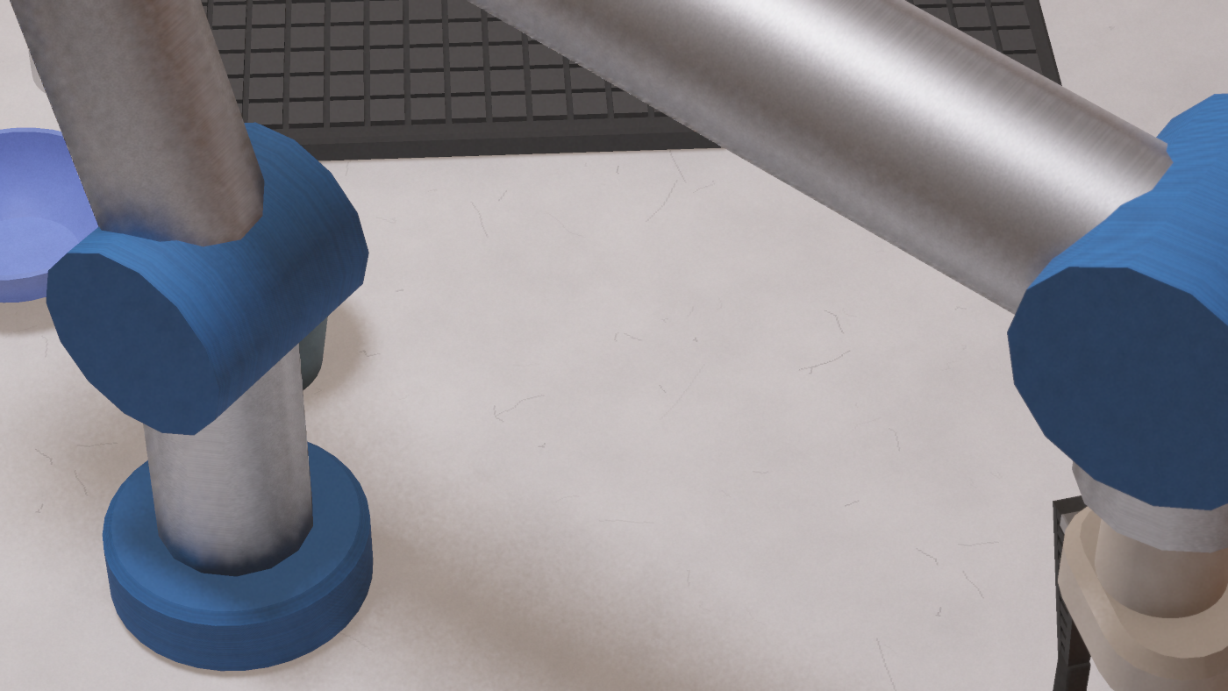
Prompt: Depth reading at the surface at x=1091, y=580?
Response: The estimated depth of the surface at x=1091, y=580 from the camera is 92 cm.

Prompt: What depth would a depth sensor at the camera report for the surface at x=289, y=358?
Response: From the viewpoint of this photo, the surface at x=289, y=358 is 113 cm away.

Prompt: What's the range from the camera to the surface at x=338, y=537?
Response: The surface at x=338, y=537 is at a depth of 120 cm.

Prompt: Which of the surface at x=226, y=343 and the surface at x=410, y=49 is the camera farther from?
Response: Comparing the surface at x=226, y=343 with the surface at x=410, y=49, the object at greater depth is the surface at x=410, y=49.

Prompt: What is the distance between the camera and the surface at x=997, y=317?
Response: The surface at x=997, y=317 sits 135 cm from the camera.

